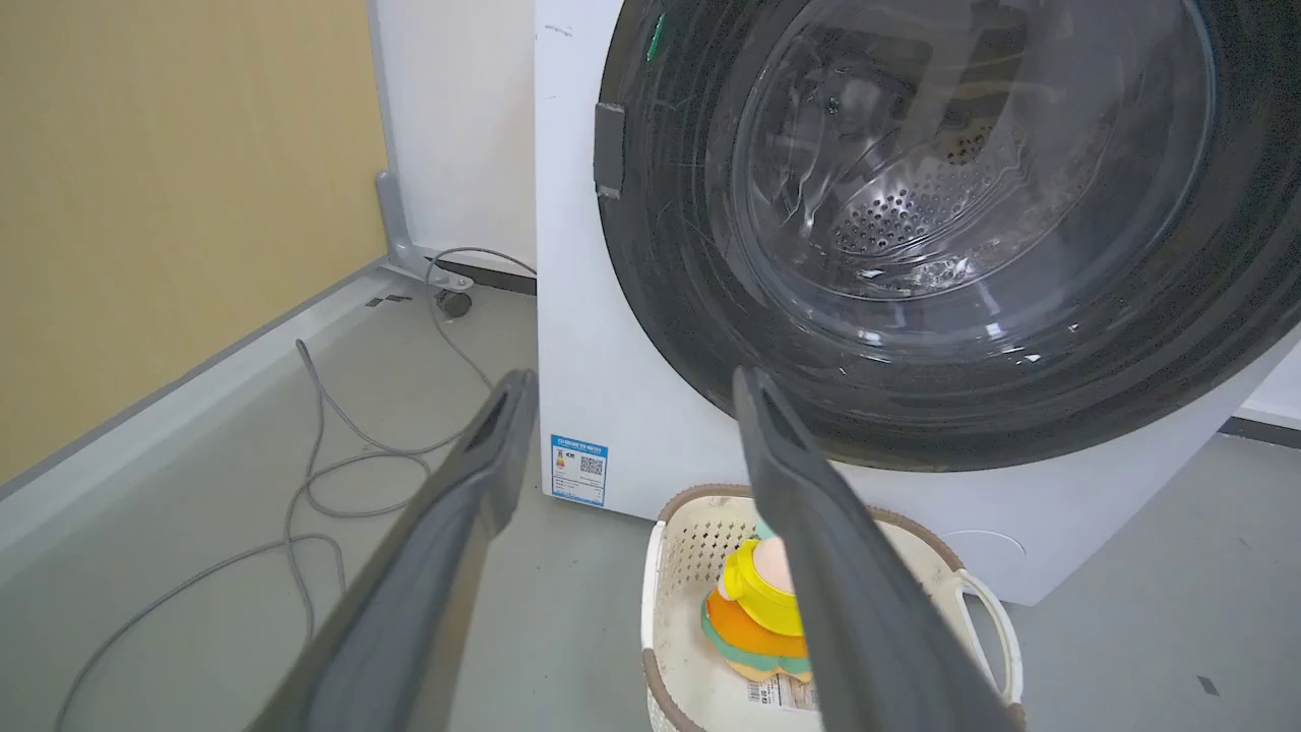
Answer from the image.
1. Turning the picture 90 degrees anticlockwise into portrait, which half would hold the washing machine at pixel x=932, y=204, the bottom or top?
top
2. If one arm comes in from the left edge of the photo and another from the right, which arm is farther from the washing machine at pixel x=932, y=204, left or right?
left
